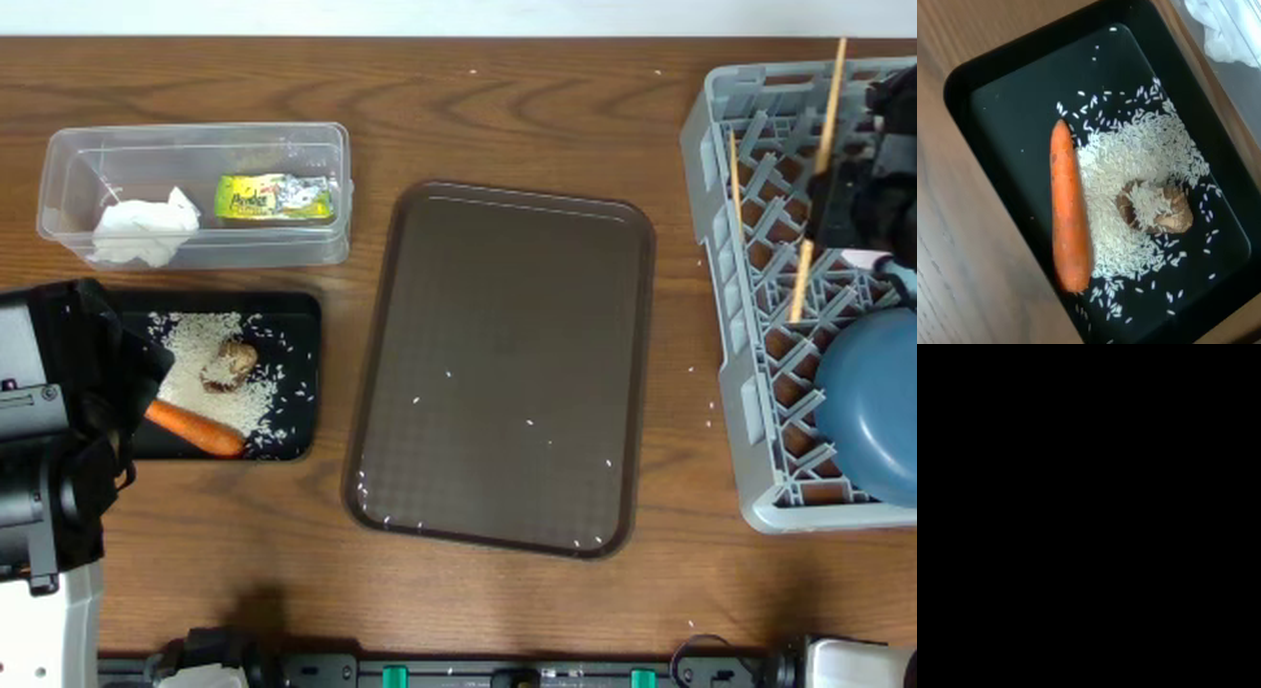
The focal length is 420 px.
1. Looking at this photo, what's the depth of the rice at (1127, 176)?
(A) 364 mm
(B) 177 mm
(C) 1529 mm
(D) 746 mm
(A)
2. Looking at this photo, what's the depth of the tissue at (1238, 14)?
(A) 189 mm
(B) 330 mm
(B)
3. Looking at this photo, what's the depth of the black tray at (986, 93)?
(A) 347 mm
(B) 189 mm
(A)
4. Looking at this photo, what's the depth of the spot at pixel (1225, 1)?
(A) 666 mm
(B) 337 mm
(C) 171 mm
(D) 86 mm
(B)
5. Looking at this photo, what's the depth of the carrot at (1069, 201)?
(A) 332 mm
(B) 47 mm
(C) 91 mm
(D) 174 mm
(A)
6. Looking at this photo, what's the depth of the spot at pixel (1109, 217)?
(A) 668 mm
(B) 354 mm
(B)
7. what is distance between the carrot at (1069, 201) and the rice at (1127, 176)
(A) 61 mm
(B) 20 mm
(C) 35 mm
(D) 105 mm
(A)
